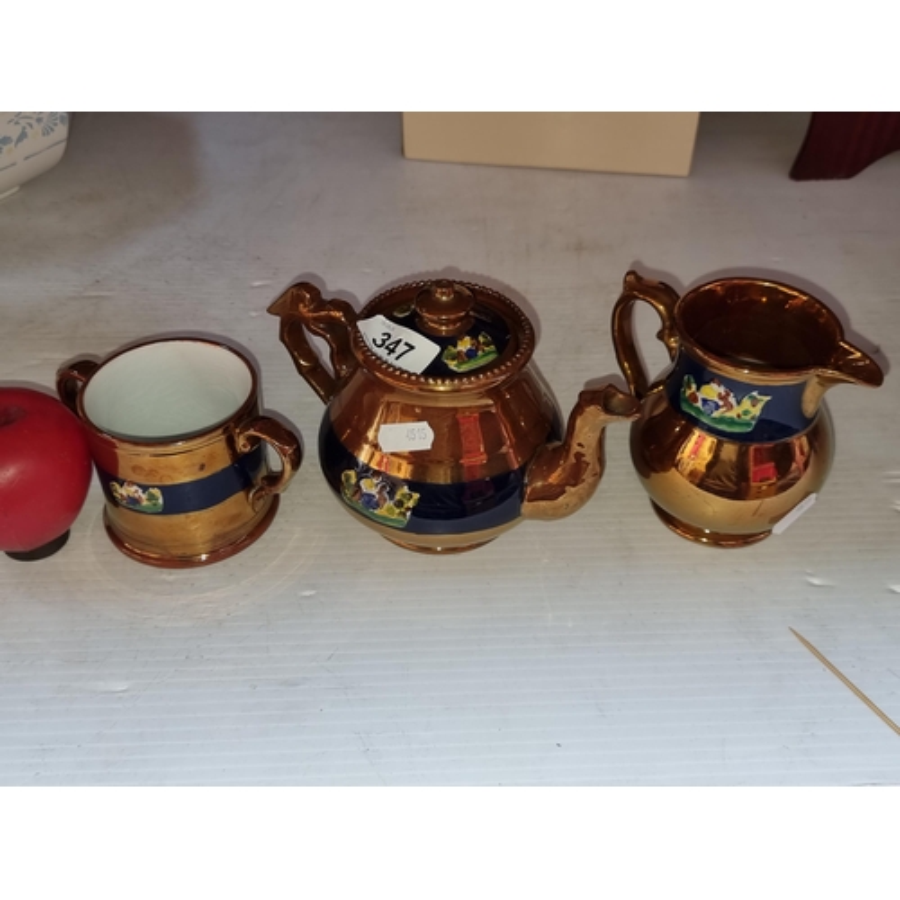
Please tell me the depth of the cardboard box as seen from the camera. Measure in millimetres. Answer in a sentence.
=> The estimated depth of the cardboard box from the camera is 1172mm.
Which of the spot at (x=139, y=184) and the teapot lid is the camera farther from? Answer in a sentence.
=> Of the spot at (x=139, y=184) and the teapot lid, the more distant from the viewpoint is the spot at (x=139, y=184).
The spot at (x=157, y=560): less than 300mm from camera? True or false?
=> false
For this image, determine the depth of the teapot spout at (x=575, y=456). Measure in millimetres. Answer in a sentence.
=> The teapot spout at (x=575, y=456) lies at roughly 757mm from the camera.
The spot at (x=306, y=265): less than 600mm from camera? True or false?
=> false
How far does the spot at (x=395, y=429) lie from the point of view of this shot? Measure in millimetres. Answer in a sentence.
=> The distance between the lens and the spot at (x=395, y=429) is 743mm.
